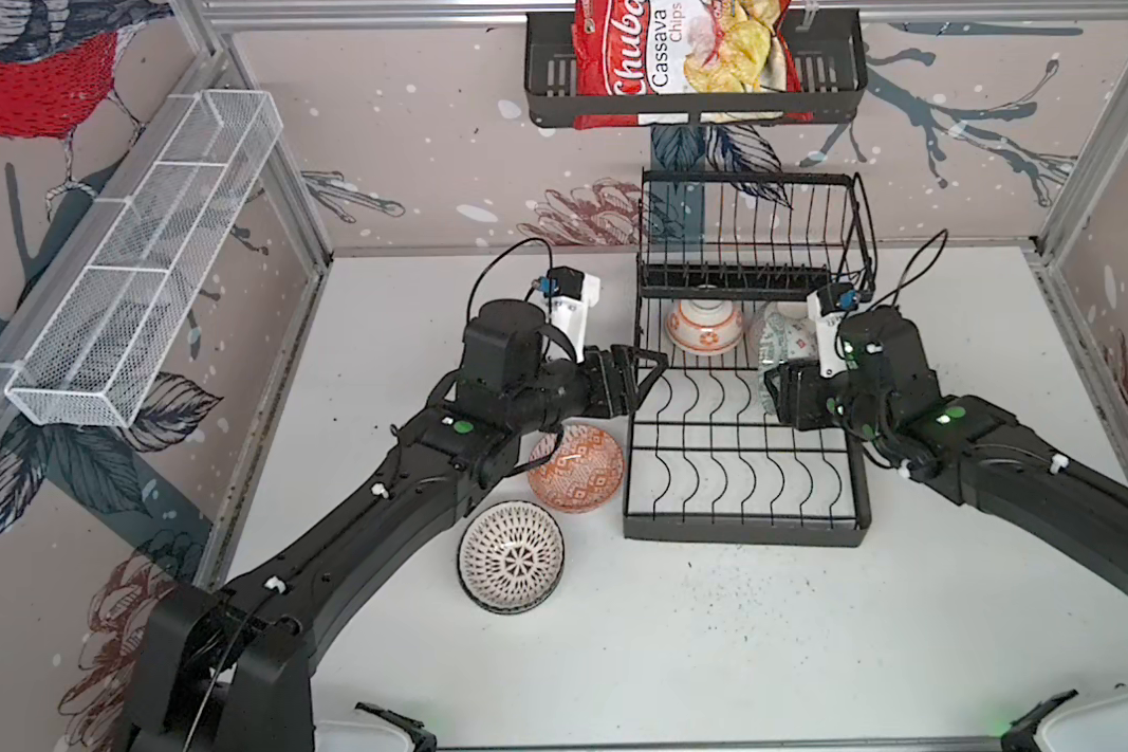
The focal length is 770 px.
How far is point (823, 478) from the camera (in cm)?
95.8
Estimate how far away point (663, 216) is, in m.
1.226
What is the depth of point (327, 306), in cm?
118.1
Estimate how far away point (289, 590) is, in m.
0.458
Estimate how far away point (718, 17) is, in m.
0.873
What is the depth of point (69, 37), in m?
0.762
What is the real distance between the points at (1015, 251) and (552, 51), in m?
0.798
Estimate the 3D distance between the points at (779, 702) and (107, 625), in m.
0.705
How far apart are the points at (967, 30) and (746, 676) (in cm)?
83.9
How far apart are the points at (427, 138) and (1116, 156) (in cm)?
99.8
